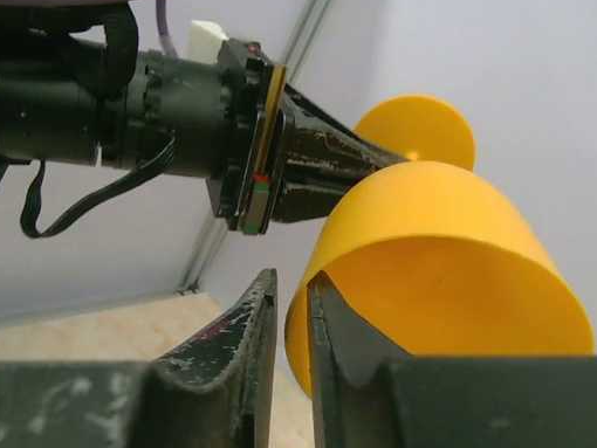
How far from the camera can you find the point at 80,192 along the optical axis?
2.093 ft

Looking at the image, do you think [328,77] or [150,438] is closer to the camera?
[150,438]

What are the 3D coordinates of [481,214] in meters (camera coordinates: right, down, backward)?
(0.052, -0.003, -0.129)

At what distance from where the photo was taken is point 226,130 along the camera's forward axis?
0.21 m

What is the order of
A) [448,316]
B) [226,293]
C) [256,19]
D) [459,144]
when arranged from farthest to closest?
[226,293], [256,19], [459,144], [448,316]

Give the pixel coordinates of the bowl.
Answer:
(445, 249)

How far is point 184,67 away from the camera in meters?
0.20

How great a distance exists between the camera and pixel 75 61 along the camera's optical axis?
18.3 centimetres

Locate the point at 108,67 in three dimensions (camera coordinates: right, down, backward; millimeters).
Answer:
(-76, -63, -182)

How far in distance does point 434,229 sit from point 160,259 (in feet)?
2.52

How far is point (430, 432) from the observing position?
32 millimetres

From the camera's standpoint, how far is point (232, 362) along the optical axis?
7.7cm

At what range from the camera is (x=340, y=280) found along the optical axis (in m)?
0.17

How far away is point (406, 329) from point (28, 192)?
7.28 inches

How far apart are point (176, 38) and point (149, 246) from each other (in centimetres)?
35.3

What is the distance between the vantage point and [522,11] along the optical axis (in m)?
0.57

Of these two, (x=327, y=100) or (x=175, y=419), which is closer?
(x=175, y=419)

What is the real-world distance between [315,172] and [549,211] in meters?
0.47
